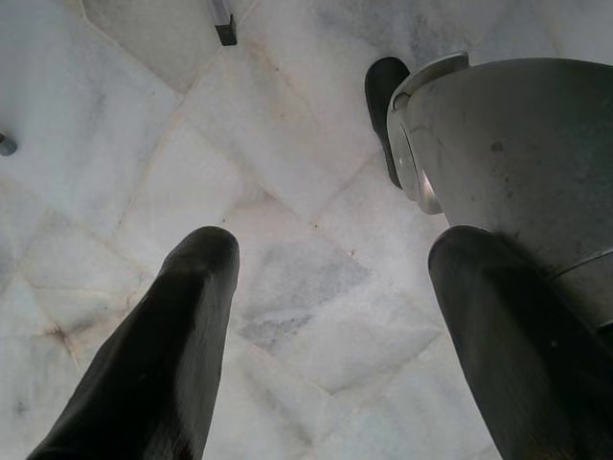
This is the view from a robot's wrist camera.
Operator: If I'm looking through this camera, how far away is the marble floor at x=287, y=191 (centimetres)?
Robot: 60.0
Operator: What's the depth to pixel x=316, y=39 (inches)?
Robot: 20.7
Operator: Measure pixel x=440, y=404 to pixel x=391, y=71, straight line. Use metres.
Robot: 0.591
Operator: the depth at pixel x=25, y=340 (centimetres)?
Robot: 71.7
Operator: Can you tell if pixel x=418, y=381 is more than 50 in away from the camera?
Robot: no
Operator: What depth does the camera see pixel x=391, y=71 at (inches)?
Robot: 20.2
